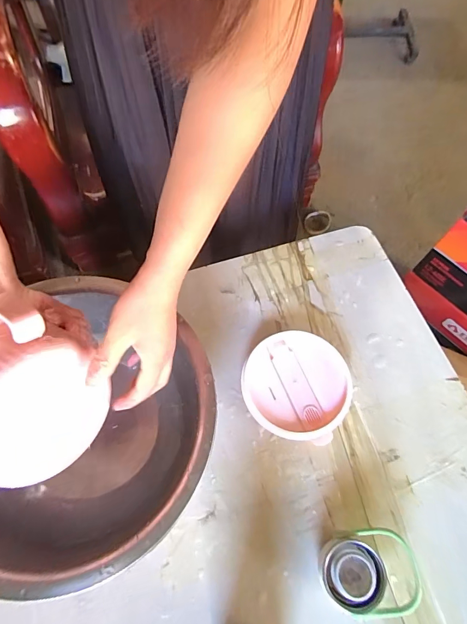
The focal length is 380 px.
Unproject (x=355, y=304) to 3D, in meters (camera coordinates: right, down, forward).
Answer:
(0.189, -0.012, 0.585)

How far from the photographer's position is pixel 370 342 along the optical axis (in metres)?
0.56

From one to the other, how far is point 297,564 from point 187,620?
13.3 centimetres

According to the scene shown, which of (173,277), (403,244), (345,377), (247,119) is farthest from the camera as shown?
(403,244)

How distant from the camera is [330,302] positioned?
1.915 ft

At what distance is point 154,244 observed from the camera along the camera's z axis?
1.120ft

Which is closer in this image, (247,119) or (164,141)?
(247,119)

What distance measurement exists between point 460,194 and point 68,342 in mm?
1309

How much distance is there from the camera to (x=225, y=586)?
0.43m

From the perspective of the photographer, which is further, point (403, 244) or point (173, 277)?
point (403, 244)

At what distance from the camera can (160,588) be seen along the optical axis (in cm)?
42.6

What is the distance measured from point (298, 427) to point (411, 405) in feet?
0.53

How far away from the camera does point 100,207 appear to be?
85.5cm

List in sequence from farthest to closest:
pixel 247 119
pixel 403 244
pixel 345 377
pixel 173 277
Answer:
1. pixel 403 244
2. pixel 345 377
3. pixel 173 277
4. pixel 247 119

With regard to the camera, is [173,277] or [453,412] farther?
[453,412]

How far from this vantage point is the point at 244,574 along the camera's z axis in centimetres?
43.4

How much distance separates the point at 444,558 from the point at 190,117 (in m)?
0.55

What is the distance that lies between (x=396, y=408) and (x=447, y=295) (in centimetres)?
47.6

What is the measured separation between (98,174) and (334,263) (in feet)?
1.75

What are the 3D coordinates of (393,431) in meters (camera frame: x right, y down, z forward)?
(0.212, 0.158, 0.500)

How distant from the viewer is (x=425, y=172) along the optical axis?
4.370 ft

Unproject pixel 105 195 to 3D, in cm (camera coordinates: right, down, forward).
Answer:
(-28.4, -25.6, 83.4)

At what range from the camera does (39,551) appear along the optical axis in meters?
0.38
